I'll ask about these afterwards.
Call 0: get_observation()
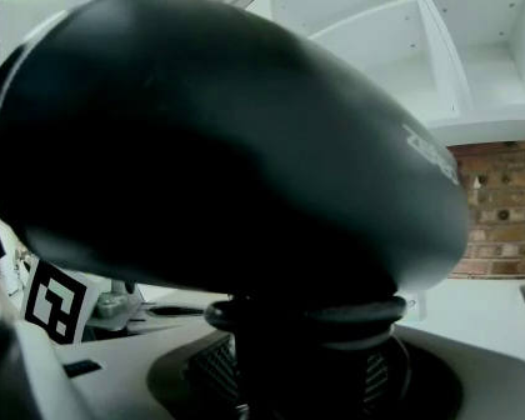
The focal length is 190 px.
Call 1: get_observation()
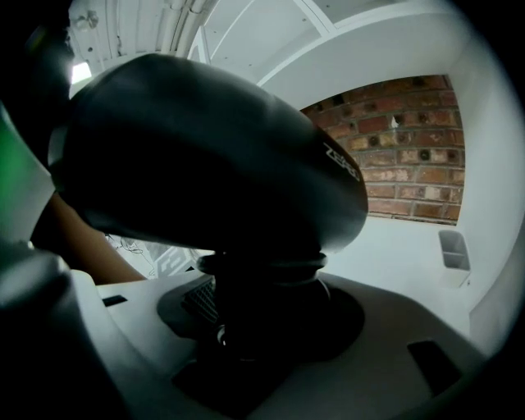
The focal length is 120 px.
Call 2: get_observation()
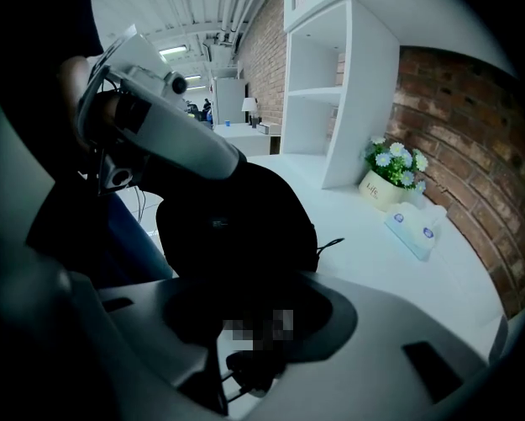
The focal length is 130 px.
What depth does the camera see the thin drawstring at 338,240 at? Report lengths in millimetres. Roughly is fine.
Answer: In camera coordinates, the thin drawstring at 338,240 has a depth of 221 mm.
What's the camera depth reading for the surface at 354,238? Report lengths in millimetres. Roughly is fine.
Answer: Looking through the camera, the surface at 354,238 is about 222 mm away.
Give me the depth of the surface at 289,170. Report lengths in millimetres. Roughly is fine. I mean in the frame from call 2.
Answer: By my estimate, the surface at 289,170 is 412 mm from the camera.
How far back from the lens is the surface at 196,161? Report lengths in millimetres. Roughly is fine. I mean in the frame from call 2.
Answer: The surface at 196,161 sits 53 mm from the camera.
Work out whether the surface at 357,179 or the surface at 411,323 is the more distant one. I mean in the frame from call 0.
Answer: From the camera's viewpoint, the farther of the surface at 357,179 and the surface at 411,323 is the surface at 411,323.
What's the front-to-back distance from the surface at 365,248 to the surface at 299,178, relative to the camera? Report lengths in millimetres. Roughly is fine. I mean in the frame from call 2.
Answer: The distance from the camera to the surface at 299,178 exceeds that to the surface at 365,248 by 172 mm.
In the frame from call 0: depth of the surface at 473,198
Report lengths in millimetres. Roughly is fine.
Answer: The picture puts the surface at 473,198 at a depth of 366 mm.
